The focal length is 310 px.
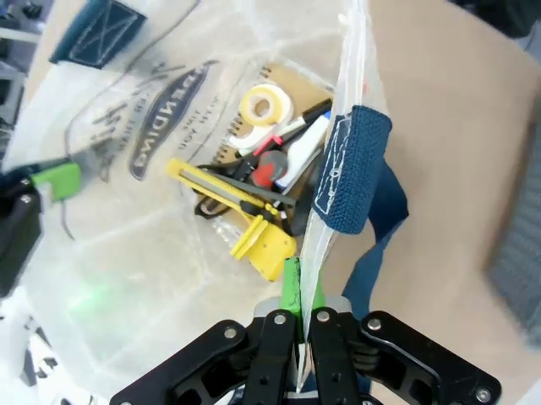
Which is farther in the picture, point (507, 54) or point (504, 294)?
point (504, 294)

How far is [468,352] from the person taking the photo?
36.2cm

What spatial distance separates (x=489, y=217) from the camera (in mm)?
327

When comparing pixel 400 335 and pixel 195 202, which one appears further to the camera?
pixel 195 202

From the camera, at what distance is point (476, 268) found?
34.2 centimetres

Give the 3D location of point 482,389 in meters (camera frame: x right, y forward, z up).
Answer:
(0.062, 0.063, -0.053)

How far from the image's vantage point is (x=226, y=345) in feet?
0.300

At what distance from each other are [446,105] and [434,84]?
29mm

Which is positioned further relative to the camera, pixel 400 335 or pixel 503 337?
pixel 503 337

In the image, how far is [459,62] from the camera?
0.989 feet

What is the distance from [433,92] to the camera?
319 millimetres

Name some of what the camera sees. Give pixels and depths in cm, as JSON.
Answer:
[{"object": "strap there", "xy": [351, 169], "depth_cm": 9.4}]

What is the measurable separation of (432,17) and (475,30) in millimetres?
62

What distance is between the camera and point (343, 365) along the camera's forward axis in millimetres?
82

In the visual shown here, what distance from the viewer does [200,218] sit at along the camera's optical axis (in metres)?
0.407

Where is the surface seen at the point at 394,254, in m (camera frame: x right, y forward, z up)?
(0.157, 0.368, -0.058)

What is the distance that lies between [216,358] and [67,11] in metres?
0.687

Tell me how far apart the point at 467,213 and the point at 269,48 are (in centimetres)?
33.0
